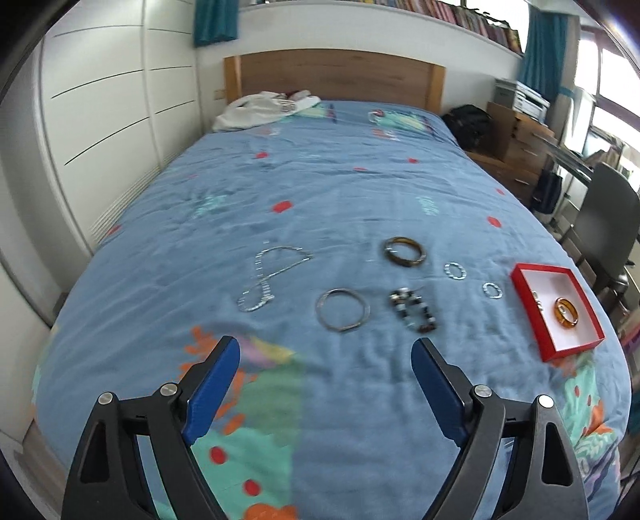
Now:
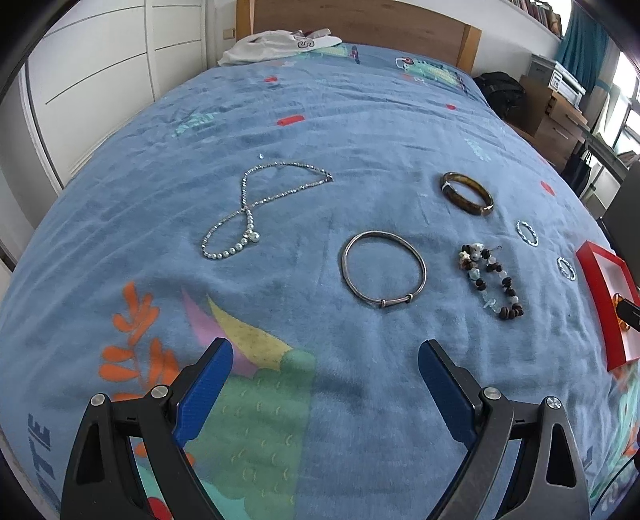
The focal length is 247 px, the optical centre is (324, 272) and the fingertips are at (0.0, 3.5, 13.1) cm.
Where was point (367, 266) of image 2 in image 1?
[332, 310]
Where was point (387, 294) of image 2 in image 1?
[343, 324]
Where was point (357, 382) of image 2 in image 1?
[327, 369]
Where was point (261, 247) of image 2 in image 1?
[272, 303]
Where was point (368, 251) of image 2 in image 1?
[333, 301]
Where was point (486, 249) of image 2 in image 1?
[410, 290]
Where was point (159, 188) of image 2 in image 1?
[199, 265]
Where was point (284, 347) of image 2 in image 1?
[289, 352]
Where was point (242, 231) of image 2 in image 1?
[261, 295]
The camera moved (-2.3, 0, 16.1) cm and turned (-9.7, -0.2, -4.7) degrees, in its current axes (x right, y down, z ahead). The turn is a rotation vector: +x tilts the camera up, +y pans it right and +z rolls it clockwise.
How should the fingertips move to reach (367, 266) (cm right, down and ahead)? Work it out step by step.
Same point in image 1: (332, 310)
Lens distortion: small
With the camera's turn undone = (332, 310) rotated by (9.7, 0.2, 4.7) degrees = (331, 268)
Disparity in x = 331 − 367 = -36 px
Pixels from centre = 331 − 324 = 7 px
Depth = (focal length × move right − pixels from centre × move ahead) ÷ disparity = (247 × (-2.3) − 7 × 16.1) ÷ (-36) = (-568.1 − 112.7) ÷ (-36) = -680.8 ÷ (-36) = 18.9 cm
Right of the camera = (x − centre x) × depth ÷ focal length = (367 − 324) × 18.9 ÷ 247 = 3.3 cm
Down from the camera = (y − centre y) × depth ÷ focal length = (266 − 272) × 18.9 ÷ 247 = -0.5 cm
From the fingertips = (right, down, depth) − fingertips = (3.3, -0.5, 18.9) − (0.0, 3.5, 13.1) = (3.3, -4.0, 5.8) cm
If I closed now, would that point be between the fingertips? no
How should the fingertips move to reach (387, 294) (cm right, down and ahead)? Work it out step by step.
Same point in image 1: (343, 324)
Lens distortion: small
With the camera's turn undone = (343, 324) rotated by (9.7, 0.2, 4.7) degrees = (341, 283)
Disparity in x = 341 − 387 = -46 px
Pixels from centre = 341 − 324 = 17 px
Depth = (focal length × move right − pixels from centre × move ahead) ÷ disparity = (247 × (-2.3) − 17 × 16.1) ÷ (-46) = (-568.1 − 273.7) ÷ (-46) = -841.8 ÷ (-46) = 18.3 cm
Right of the camera = (x − centre x) × depth ÷ focal length = (387 − 324) × 18.3 ÷ 247 = 4.7 cm
Down from the camera = (y − centre y) × depth ÷ focal length = (294 − 272) × 18.3 ÷ 247 = 1.6 cm
From the fingertips = (right, down, depth) − fingertips = (4.7, 1.6, 18.3) − (0.0, 3.5, 13.1) = (4.7, -1.9, 5.2) cm
If I closed now, would that point be between the fingertips? no
